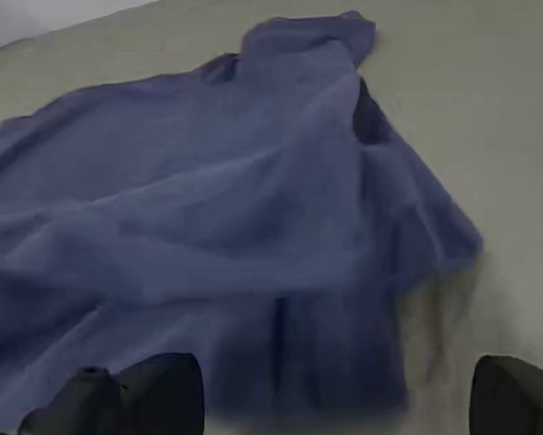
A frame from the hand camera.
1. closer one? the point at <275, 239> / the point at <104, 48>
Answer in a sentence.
The point at <275, 239> is the nearer one.
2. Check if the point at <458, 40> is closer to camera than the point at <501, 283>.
No.
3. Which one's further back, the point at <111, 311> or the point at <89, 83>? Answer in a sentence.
The point at <89, 83> is the farther one.
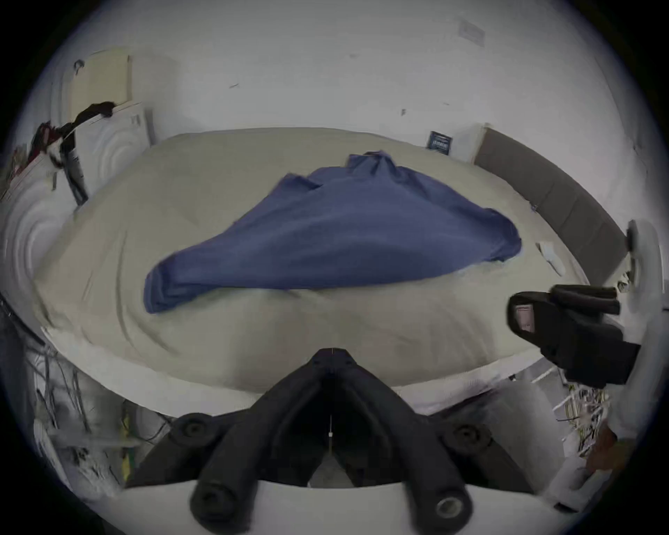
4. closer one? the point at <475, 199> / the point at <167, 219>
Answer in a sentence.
The point at <167, 219> is the nearer one.
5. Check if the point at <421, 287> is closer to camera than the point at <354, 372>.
No.
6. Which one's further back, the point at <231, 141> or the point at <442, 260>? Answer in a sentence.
The point at <231, 141> is the farther one.
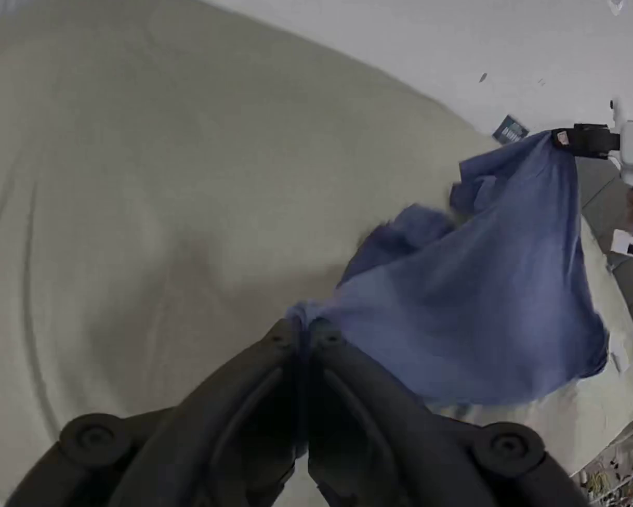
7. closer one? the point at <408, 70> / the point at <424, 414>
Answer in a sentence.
The point at <424, 414> is the nearer one.
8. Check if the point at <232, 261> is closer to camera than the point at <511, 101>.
Yes.
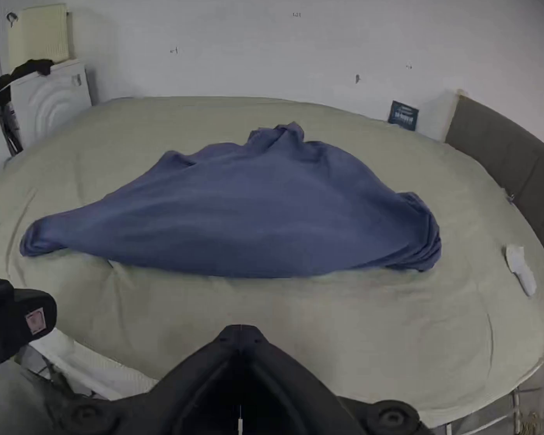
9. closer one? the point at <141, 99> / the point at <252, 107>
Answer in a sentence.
The point at <252, 107> is the nearer one.
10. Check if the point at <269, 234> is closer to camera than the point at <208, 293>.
No.
